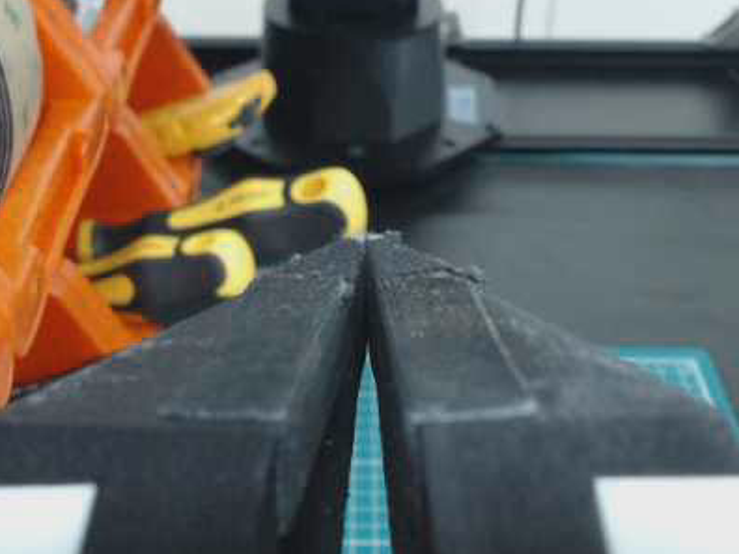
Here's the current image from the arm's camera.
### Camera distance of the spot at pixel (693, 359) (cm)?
61.3 cm

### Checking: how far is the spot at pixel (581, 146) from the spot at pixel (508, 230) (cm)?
10.9 cm

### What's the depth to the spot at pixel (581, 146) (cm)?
78.5 cm

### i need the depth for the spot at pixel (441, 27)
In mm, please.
750 mm

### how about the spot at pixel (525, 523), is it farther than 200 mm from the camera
no

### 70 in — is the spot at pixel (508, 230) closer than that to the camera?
yes

